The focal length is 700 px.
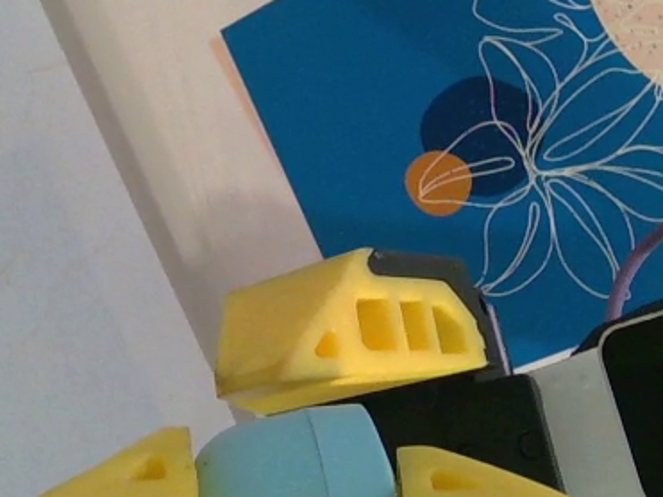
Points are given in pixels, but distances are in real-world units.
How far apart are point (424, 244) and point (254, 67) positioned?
0.788ft

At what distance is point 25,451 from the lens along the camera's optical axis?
1.393 ft

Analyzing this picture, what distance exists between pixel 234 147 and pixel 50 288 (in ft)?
0.859

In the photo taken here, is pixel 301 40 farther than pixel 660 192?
Yes

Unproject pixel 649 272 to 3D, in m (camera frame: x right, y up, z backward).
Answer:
(0.283, -0.021, -0.638)

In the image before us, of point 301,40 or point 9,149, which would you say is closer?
point 9,149

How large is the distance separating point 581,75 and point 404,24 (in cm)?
16.5

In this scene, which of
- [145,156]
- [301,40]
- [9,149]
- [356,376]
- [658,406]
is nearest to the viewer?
[356,376]

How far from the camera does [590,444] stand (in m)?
0.170

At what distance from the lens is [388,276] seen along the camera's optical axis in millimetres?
144

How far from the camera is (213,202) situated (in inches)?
28.23

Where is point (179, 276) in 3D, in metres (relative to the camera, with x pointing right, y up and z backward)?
(-0.161, -0.029, -0.738)

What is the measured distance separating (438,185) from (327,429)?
0.593 m

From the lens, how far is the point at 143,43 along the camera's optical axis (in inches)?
27.91

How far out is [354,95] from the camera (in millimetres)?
669

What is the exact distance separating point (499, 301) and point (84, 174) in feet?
1.294

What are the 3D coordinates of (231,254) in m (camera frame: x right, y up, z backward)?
(-0.103, -0.006, -0.721)

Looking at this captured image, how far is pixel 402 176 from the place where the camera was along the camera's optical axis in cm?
67.0

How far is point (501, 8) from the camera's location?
629mm

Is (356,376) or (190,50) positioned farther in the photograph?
(190,50)

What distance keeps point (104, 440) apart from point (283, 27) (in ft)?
1.346

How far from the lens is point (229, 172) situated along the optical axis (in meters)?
0.708

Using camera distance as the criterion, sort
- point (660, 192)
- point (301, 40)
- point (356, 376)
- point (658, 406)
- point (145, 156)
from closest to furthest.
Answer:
1. point (356, 376)
2. point (658, 406)
3. point (660, 192)
4. point (301, 40)
5. point (145, 156)
